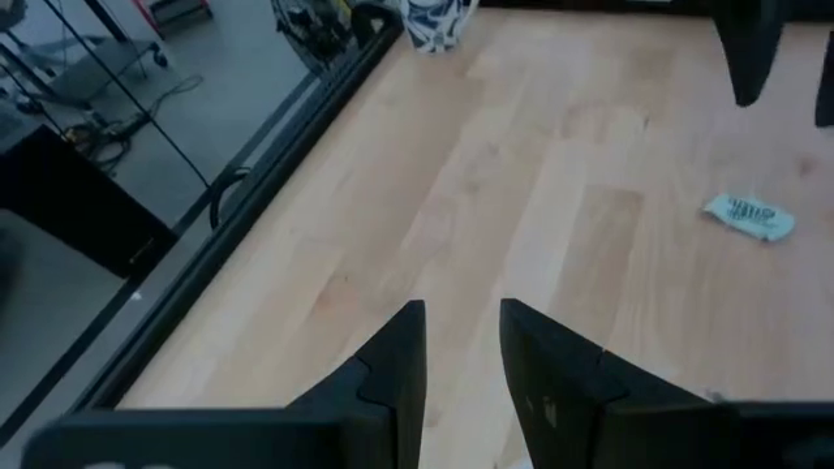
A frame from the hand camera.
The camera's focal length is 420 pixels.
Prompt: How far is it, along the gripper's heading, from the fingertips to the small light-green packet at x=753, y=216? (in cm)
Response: 22.0

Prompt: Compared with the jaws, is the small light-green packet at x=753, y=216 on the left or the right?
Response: right

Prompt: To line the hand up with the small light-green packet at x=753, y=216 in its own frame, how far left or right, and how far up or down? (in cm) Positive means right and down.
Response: 25.2, 4.1

